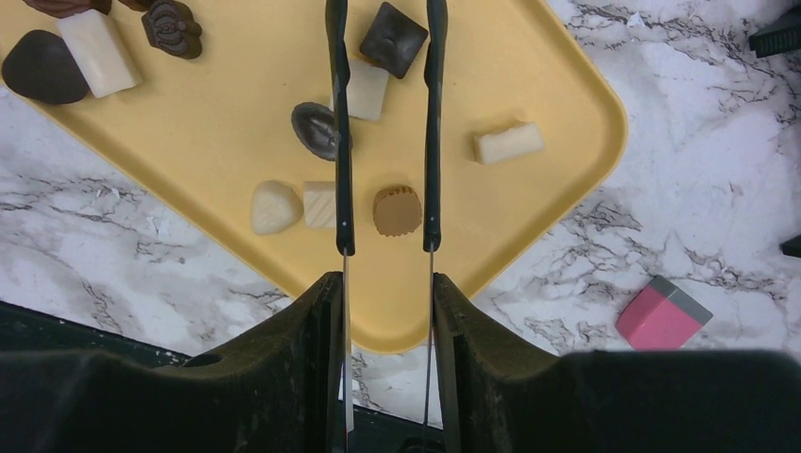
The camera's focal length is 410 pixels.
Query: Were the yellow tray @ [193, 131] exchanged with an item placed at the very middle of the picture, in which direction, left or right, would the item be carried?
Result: left
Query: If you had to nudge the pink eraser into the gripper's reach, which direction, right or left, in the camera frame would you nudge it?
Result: left
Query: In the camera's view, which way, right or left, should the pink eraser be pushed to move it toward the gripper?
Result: left
